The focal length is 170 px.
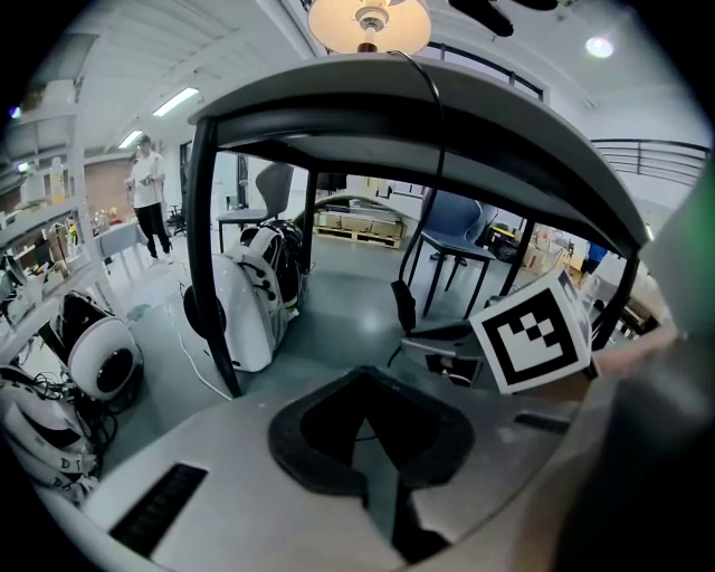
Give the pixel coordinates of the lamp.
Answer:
(369, 20)

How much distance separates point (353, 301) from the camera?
1015 mm

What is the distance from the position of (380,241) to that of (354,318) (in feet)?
4.763

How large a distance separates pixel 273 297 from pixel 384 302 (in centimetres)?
67.2

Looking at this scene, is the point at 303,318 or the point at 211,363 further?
the point at 303,318

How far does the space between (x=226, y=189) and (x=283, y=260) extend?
4378 mm

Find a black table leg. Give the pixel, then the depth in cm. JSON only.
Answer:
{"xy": [207, 257], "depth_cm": 25.3}

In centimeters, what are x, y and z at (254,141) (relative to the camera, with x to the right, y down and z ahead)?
(-16.0, -21.5, 18.4)

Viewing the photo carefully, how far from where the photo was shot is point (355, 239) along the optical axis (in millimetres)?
2140

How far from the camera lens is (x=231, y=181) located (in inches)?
124.77

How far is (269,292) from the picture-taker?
546mm

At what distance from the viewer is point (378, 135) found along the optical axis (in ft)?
0.543

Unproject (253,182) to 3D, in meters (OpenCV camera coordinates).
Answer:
(-2.103, -1.981, 2.695)

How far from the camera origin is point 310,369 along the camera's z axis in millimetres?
592

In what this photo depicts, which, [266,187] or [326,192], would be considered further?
[326,192]

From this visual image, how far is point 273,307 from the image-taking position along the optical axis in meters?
0.559

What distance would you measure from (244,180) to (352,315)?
14.924 ft

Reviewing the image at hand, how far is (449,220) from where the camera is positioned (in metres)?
1.024

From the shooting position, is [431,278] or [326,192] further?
[326,192]
